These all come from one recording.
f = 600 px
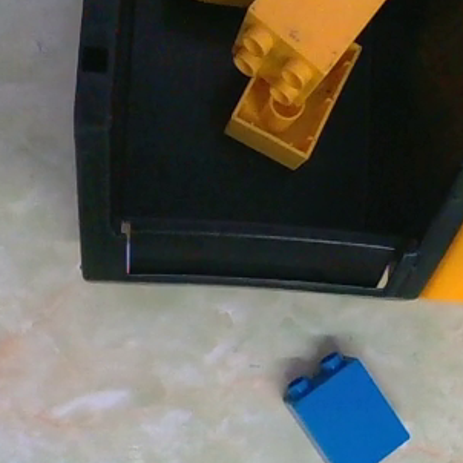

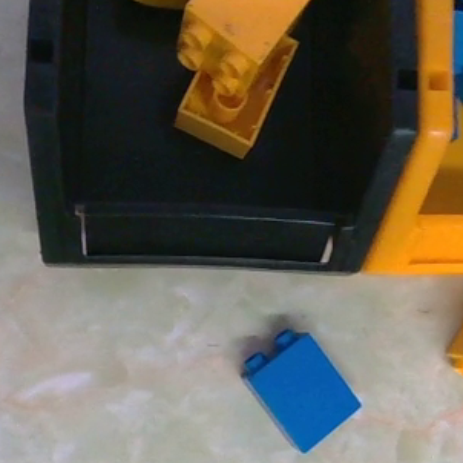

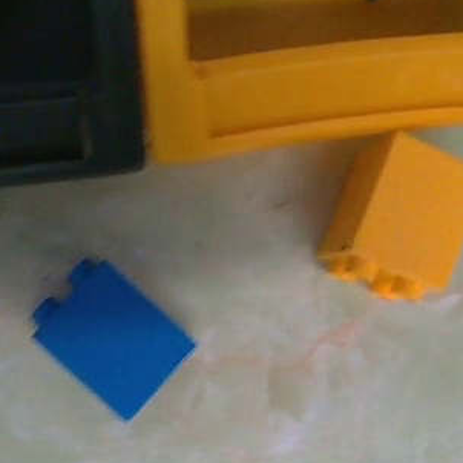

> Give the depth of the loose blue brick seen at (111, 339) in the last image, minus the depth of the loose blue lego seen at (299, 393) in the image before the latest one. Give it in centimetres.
-6.4 cm
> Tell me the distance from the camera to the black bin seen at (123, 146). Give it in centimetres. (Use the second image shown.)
About 24.9 cm
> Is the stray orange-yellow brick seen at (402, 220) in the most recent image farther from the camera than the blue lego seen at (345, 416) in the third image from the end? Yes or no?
No
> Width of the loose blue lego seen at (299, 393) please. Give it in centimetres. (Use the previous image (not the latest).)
About 3.3 cm
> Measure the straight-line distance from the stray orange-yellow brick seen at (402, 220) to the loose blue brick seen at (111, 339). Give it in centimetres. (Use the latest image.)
About 9.2 cm
